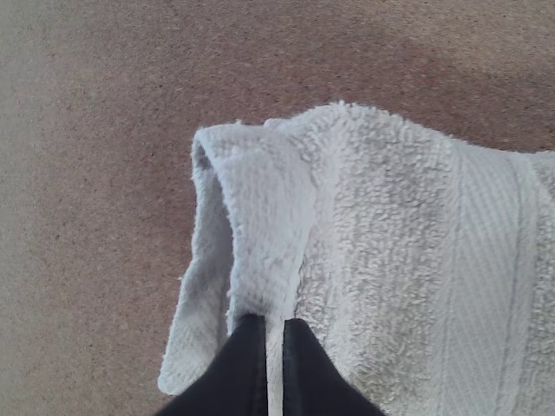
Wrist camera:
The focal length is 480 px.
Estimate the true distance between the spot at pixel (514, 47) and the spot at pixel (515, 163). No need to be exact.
~0.05 m
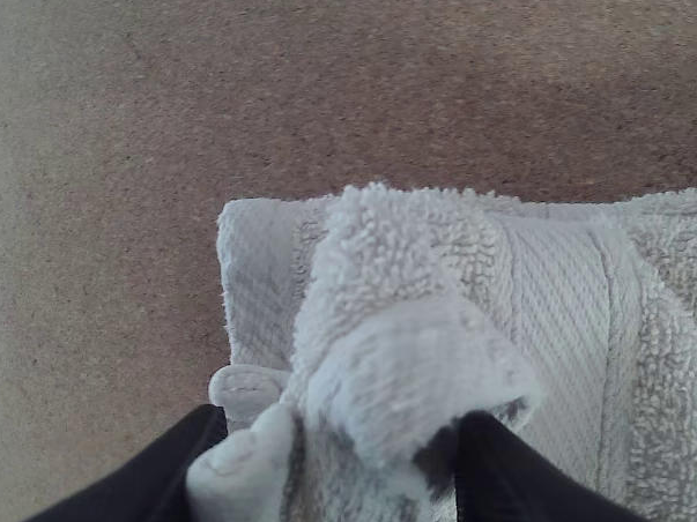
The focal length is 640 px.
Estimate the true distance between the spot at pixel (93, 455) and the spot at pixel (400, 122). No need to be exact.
~0.15 m
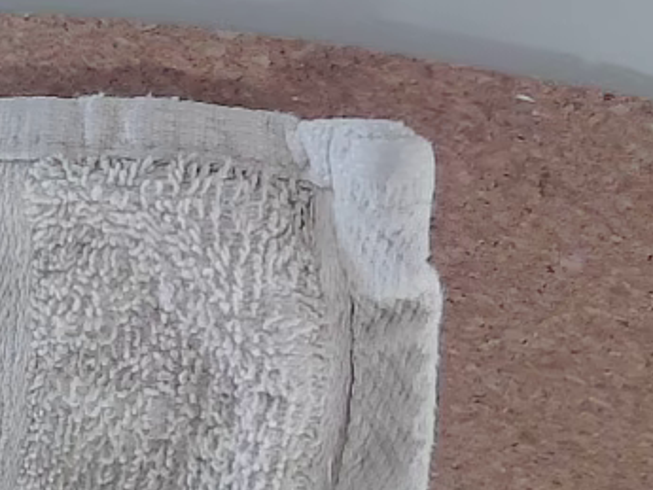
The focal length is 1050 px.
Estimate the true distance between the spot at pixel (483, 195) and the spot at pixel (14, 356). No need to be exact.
~0.07 m
